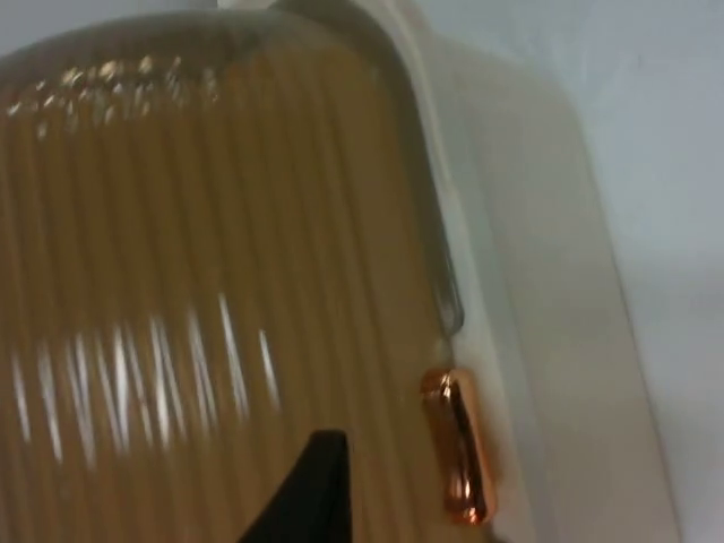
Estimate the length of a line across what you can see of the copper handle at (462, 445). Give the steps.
Physical span: about 1.4 cm
Edge pixels: (436, 451), (483, 441)
Apparent span = sqrt((483 - 436)^2 + (451 - 441)^2) = 48 px
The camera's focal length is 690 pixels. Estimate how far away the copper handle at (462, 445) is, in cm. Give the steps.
Distance from the camera = focal length * physical span / apparent span = 690 * 1.4 / 48 = 20.1 cm
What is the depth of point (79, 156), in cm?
21.4
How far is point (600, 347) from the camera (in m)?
0.286
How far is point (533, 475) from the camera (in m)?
0.225
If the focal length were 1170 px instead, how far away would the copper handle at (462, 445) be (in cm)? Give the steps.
Distance from the camera = focal length * physical span / apparent span = 1170 * 1.4 / 48 = 34.1 cm
